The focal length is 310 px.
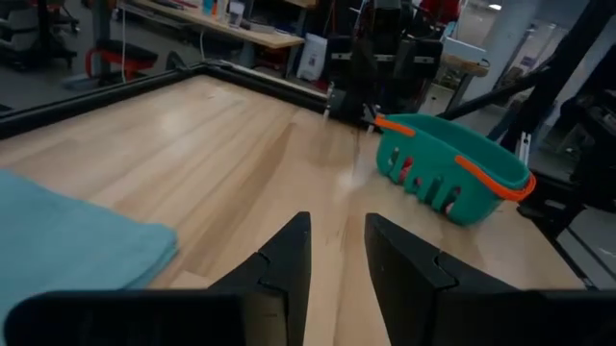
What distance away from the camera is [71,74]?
251.4cm

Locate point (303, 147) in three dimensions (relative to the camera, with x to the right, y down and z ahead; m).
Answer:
(-0.011, -0.050, 0.544)

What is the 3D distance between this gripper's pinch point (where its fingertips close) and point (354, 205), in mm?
323

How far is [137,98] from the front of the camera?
0.519 m

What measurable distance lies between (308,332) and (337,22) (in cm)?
434.4

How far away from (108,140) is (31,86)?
2.567 metres

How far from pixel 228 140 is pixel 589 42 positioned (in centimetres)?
68.3

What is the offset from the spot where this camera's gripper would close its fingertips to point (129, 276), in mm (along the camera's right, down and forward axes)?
(-145, 56, 121)

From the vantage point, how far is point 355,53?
52.7 centimetres

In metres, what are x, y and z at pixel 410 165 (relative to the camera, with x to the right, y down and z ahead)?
(0.157, -0.016, 0.487)

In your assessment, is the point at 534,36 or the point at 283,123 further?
the point at 534,36

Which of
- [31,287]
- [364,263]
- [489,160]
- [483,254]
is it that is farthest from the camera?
[489,160]

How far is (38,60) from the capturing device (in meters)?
2.488

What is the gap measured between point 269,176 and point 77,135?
244mm

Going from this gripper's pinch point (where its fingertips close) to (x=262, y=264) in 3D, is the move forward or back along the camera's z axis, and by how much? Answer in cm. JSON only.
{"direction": "back", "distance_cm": 4.2}

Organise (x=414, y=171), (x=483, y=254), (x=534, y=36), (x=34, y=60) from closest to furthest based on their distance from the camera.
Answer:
(x=483, y=254) → (x=414, y=171) → (x=34, y=60) → (x=534, y=36)

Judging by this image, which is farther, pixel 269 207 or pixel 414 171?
pixel 414 171

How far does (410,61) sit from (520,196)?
0.878 feet

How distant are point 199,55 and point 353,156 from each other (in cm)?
338.3

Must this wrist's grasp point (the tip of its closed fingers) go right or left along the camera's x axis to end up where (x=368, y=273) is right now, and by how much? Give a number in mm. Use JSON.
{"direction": "right", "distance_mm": 50}

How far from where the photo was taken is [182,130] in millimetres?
473

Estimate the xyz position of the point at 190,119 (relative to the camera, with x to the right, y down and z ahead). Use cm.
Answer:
(-19.7, -9.3, 50.9)

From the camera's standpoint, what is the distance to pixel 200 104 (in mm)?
576

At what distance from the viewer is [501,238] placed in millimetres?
468

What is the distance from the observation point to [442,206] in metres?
0.464

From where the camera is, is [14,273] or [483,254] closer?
[14,273]

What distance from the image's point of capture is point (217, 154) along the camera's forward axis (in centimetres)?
44.0
